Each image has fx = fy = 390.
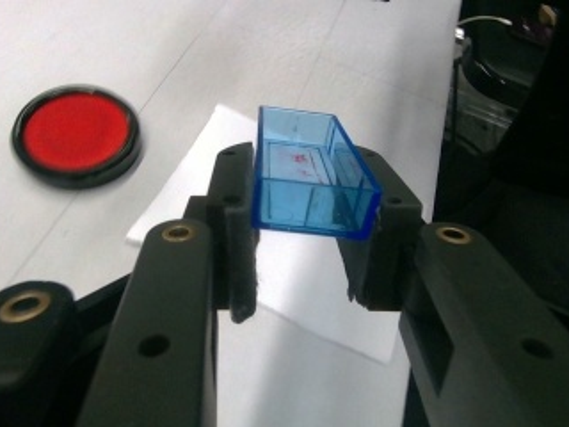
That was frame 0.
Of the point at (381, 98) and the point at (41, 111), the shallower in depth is the point at (41, 111).
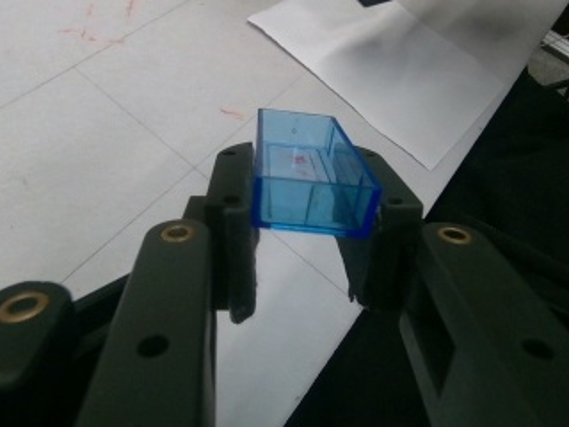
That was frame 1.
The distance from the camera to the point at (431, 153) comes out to 0.234 metres.
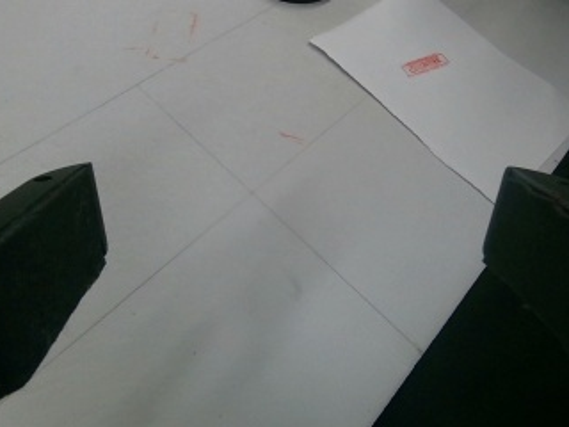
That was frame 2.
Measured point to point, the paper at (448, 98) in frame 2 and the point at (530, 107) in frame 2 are 0.056 metres apart.
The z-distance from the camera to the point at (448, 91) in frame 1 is 0.261 metres.
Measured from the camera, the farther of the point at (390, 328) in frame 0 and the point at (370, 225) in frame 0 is the point at (390, 328) in frame 0.
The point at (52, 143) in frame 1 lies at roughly 0.185 metres from the camera.
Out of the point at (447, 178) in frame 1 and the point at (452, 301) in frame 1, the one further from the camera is the point at (447, 178) in frame 1.
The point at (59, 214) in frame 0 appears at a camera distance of 0.202 metres.
